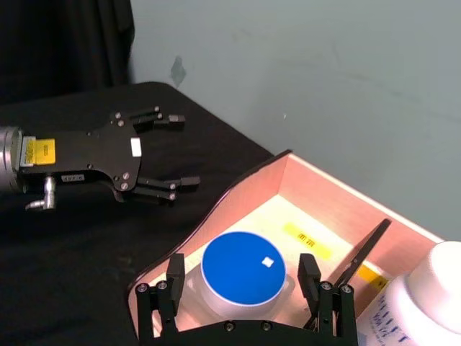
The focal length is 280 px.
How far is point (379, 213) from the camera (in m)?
0.238
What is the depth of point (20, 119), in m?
0.553
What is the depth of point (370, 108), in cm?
37.4
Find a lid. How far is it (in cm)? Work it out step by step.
Pixel: (434, 281)
Opposite edges: (433, 247), (433, 320)
Apparent size = 320 − 247 = 73 px
True size ≈ 3.3 cm
Distance from the camera = focal length × true size ÷ apparent size = 280 × 3.3 ÷ 73 = 12.7 cm
